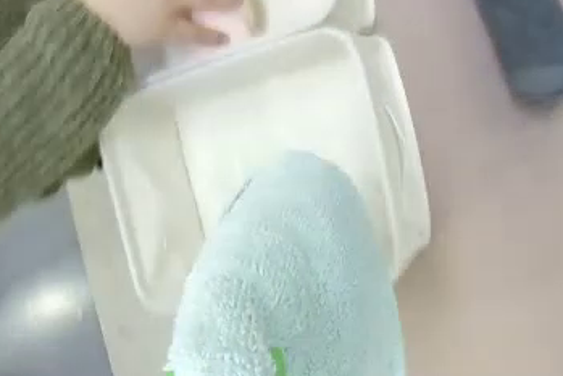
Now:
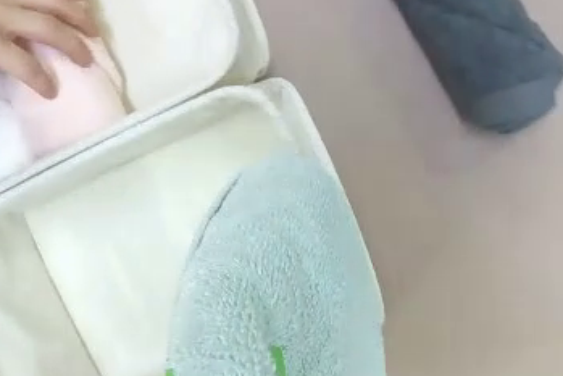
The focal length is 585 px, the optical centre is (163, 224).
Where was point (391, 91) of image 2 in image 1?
[460, 61]
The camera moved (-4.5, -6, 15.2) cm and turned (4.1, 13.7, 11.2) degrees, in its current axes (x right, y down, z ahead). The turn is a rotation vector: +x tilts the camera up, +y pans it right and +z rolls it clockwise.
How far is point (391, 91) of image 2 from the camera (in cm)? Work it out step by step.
Same point in image 1: (460, 61)
Lens distortion: too large to triangulate
Depth ≈ 41.6 cm
